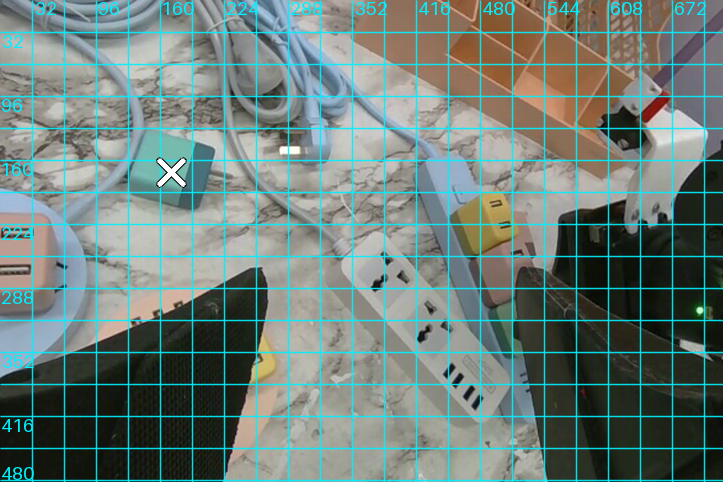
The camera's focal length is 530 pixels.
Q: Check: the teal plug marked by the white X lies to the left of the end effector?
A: yes
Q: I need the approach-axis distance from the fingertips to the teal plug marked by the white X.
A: Around 15.8 centimetres forward.
